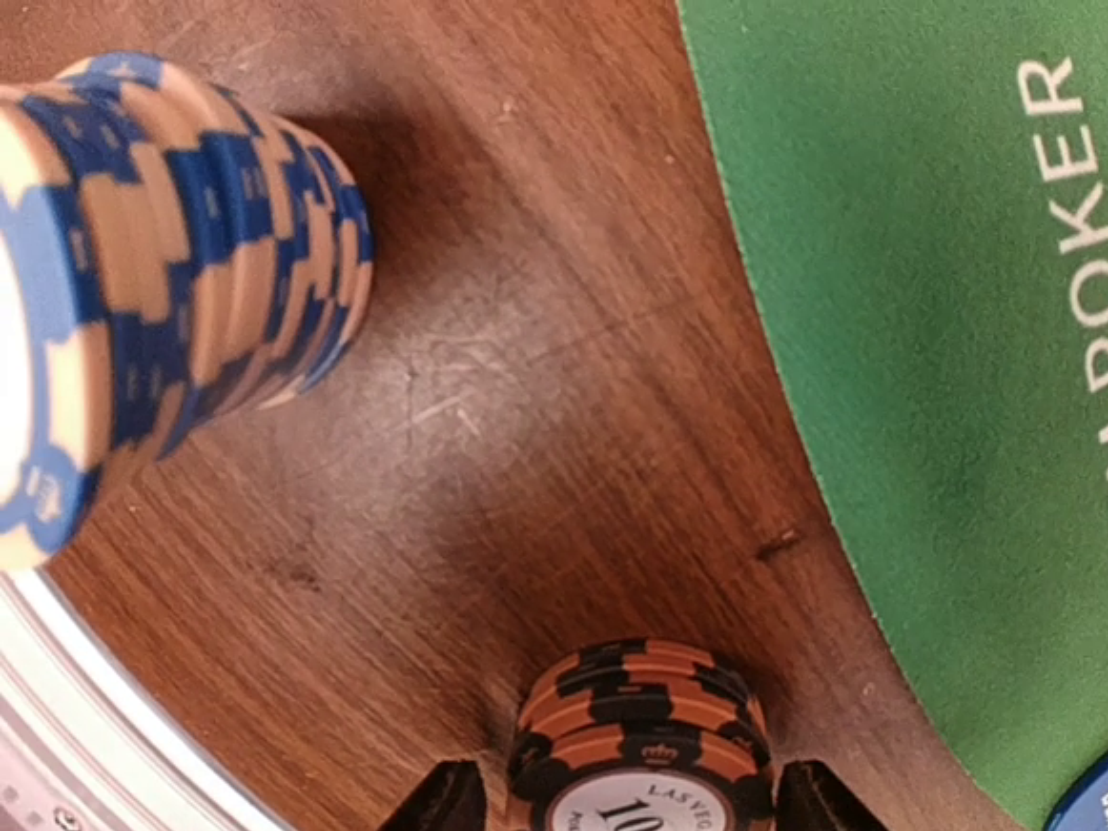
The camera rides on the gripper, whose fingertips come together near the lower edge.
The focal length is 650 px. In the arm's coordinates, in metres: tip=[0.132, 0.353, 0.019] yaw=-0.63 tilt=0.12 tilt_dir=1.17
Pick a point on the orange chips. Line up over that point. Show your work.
Orange chips: pixel (639, 774)
Where the gripper would land: (630, 799)
Error right in the picture ≈ 0.002 m
Error up in the picture ≈ 0.016 m
Picture right, in the arm's axes = (cos(yaw), sin(yaw)) = (cos(-0.63), sin(-0.63)) = (0.808, -0.589)
Picture up, in the arm's axes = (-sin(yaw), cos(yaw)) = (0.589, 0.808)
Move = error right · picture right + error up · picture up = 0.002 · (0.808, -0.589) + 0.016 · (0.589, 0.808) = (0.011, 0.012) m
New position = tip + move = (0.132, 0.353) + (0.011, 0.012) = (0.143, 0.365) m
Distance to move = √(0.011² + 0.012²) = 0.016 m
Lined up before moving (within 0.02 m)? 0.016 < 0.02, so yes
